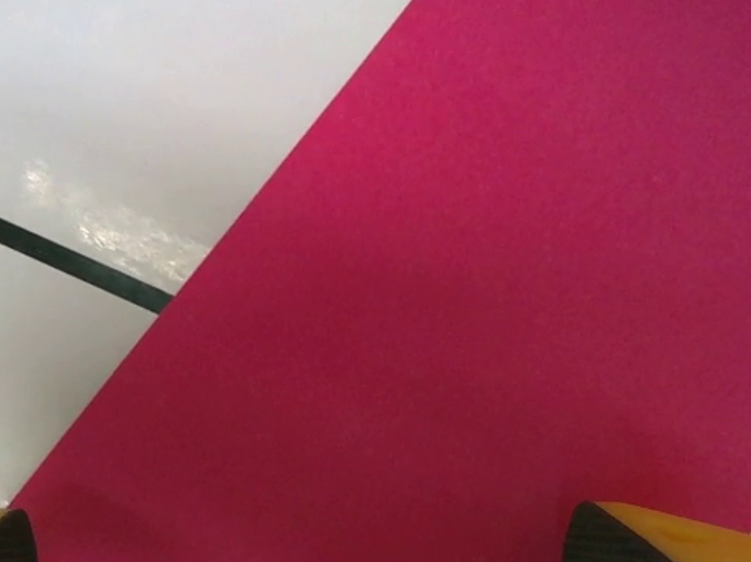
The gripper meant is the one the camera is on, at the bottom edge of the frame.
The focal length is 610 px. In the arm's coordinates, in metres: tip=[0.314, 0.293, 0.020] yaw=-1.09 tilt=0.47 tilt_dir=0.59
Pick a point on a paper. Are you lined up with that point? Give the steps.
Paper: pixel (490, 322)
Where the gripper would land: (302, 519)
Error right in the image ≈ 0.031 m
Error up in the image ≈ 0.032 m
Image right, in the arm's axes = (cos(yaw), sin(yaw)) = (cos(-1.09), sin(-1.09)) = (0.462, -0.887)
Image up, in the arm's axes = (-sin(yaw), cos(yaw)) = (0.887, 0.462)
Move = error right · image right + error up · image up = 0.031 · (0.462, -0.887) + 0.032 · (0.887, 0.462) = (0.043, -0.013) m
Target = tip + move = (0.314, 0.293) + (0.043, -0.013) = (0.357, 0.280) m
Distance to move = √(0.043² + (-0.013)²) = 0.045 m
Lined up (within 0.02 m)? 0.045 ≥ 0.02, so no
